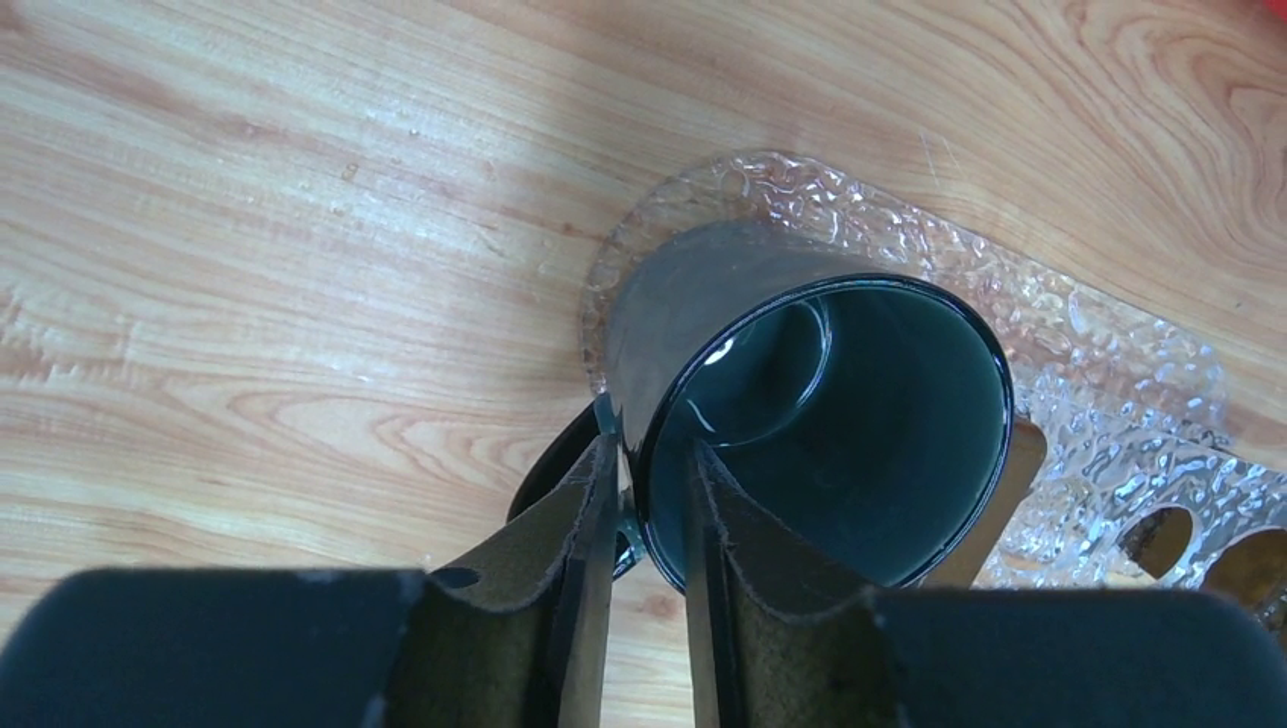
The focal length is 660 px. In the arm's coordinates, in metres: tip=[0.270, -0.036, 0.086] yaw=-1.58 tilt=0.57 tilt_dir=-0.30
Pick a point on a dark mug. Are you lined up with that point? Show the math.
Dark mug: pixel (797, 357)
Where the gripper would land: (649, 446)
Error right in the picture ≈ 0.064 m
Error up in the picture ≈ -0.004 m
Picture right, in the arm's axes = (cos(yaw), sin(yaw)) = (cos(-1.58), sin(-1.58)) = (-0.009, -1.000)
Picture up, in the arm's axes = (-sin(yaw), cos(yaw)) = (1.000, -0.009)
Move = error right * picture right + error up * picture up = 0.064 * (-0.009, -1.000) + (-0.004) * (1.000, -0.009) = (-0.005, -0.064) m
New position = tip + move = (0.270, -0.036) + (-0.005, -0.064) = (0.265, -0.100) m
Length of the move = sqrt((-0.005)^2 + (-0.064)^2) = 0.064 m
Lined up (within 0.02 m)? 0.064 >= 0.02, so no
